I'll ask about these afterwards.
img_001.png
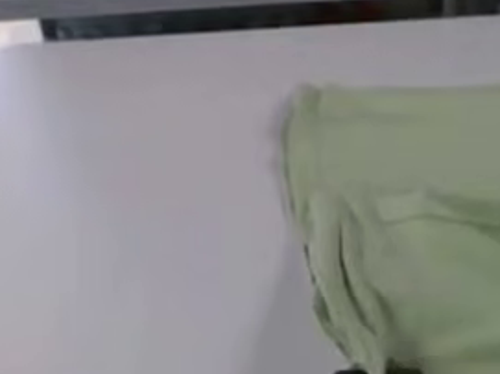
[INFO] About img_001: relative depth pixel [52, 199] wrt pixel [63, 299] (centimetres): 7
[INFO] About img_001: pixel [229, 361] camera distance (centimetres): 24
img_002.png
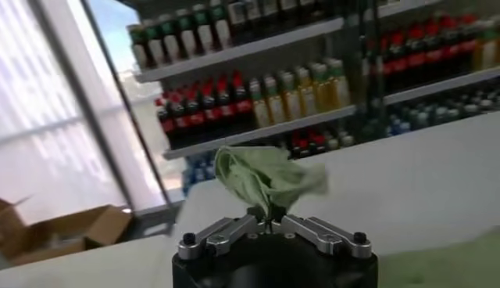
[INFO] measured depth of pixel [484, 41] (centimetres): 106
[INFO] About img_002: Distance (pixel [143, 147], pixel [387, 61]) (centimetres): 109
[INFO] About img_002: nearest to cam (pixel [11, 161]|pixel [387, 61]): pixel [387, 61]
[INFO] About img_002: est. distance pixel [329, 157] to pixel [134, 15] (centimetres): 137
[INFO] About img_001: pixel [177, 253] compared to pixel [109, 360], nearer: pixel [109, 360]
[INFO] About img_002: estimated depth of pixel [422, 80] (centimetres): 113
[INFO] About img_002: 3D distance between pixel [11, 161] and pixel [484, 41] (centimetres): 286
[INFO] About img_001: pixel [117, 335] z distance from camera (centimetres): 26
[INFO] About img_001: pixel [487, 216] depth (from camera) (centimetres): 29
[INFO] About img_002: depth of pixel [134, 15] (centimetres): 141
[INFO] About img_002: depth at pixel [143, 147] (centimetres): 108
